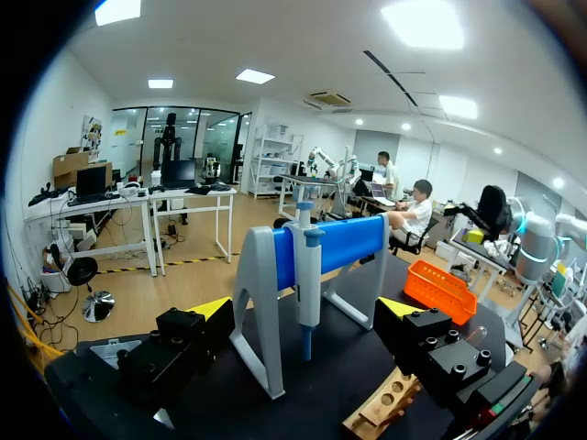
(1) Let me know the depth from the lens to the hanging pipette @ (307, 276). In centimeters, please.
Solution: 20.3 cm or so.
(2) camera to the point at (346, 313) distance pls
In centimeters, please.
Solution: It's roughly 46.6 cm from the lens.
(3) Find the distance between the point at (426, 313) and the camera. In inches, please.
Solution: It's 2.7 in away.
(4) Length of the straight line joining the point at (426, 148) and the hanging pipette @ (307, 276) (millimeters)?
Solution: Estimated: 5823 mm.
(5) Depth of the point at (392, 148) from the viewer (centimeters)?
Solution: Roughly 511.2 cm from the viewpoint.
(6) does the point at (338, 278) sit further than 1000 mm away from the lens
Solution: Nope.
